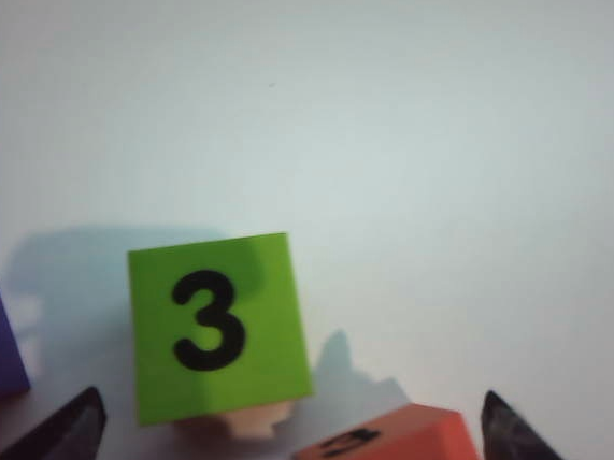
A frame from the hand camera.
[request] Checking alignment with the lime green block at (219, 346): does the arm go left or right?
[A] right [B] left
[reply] [B] left
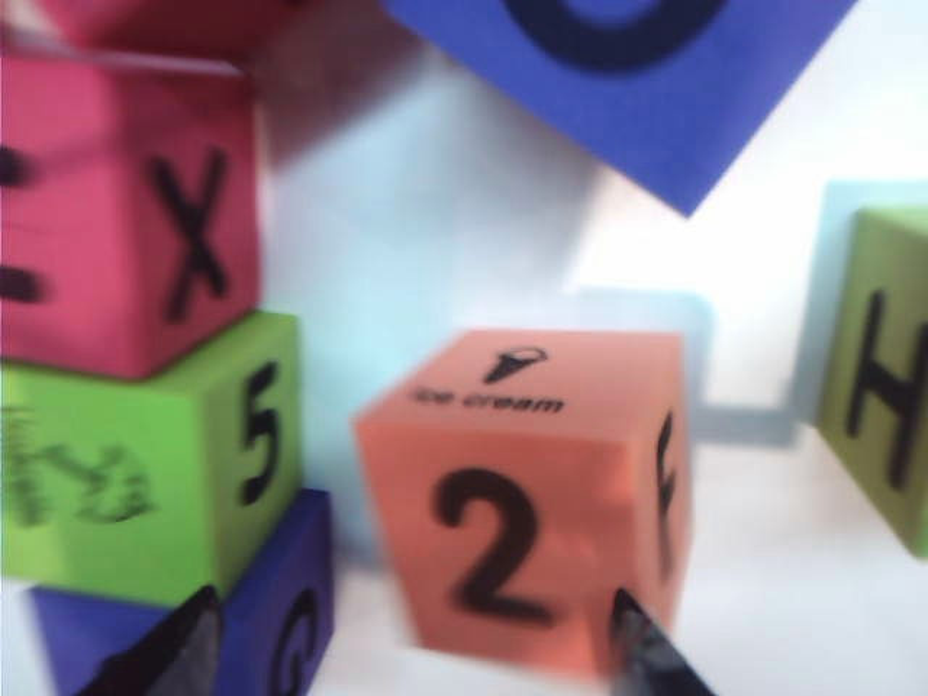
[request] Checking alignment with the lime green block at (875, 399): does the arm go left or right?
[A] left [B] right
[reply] [B] right
